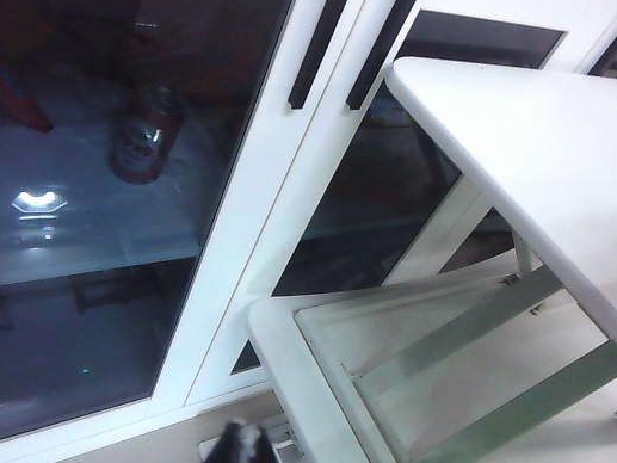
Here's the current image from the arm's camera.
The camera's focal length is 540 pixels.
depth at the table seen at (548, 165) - 47.7cm
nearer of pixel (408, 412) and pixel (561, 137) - Pixel (561, 137)
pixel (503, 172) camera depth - 43.8cm
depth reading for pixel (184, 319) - 74.3cm
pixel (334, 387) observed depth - 70.8cm
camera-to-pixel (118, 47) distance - 40.6cm
